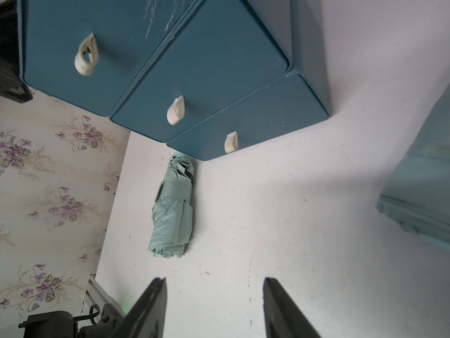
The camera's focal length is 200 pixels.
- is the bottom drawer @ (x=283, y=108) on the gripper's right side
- yep
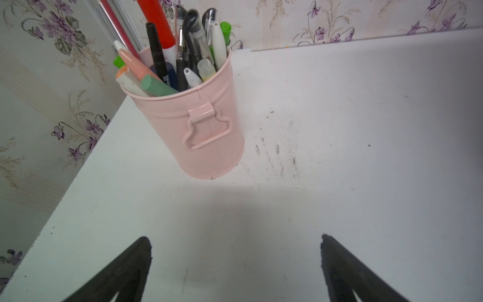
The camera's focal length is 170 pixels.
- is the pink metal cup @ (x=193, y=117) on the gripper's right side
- nope
